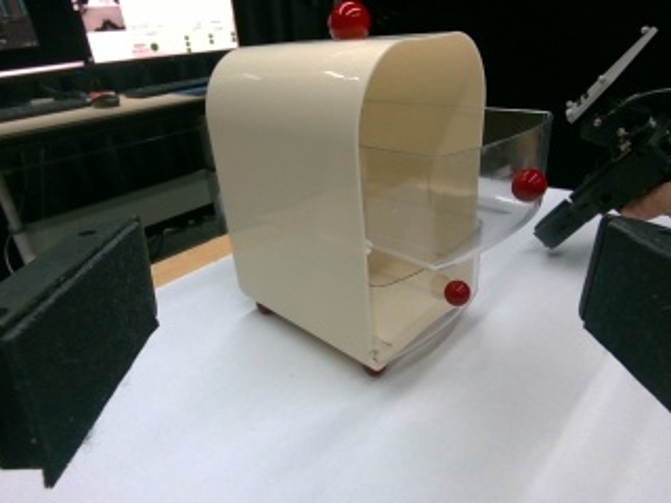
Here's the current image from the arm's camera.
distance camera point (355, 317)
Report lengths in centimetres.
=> 29 centimetres
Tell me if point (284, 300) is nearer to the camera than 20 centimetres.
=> no
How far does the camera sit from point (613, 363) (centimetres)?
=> 31 centimetres
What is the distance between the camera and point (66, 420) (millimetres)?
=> 70 millimetres
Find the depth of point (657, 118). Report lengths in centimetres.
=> 36 centimetres
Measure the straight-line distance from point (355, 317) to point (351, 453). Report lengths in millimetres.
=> 81 millimetres
